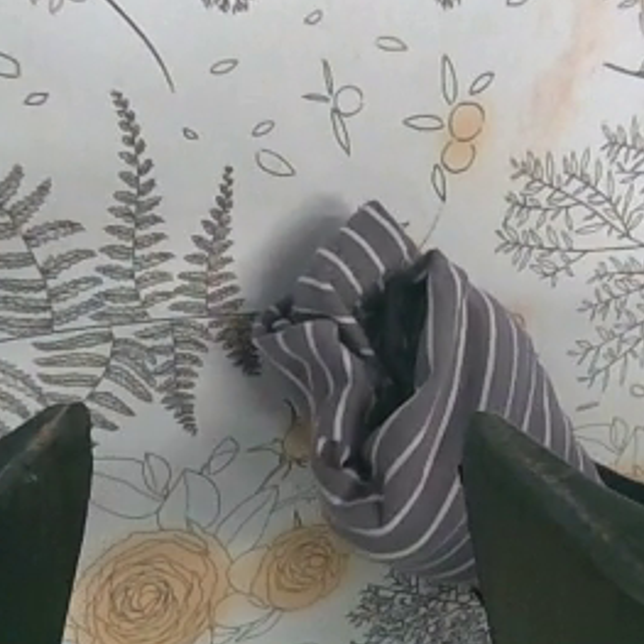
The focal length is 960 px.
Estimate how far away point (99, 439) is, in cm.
20.9
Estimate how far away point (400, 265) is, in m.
0.207
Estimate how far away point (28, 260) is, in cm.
18.7
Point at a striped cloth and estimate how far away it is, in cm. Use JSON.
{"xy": [390, 478], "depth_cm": 17.9}
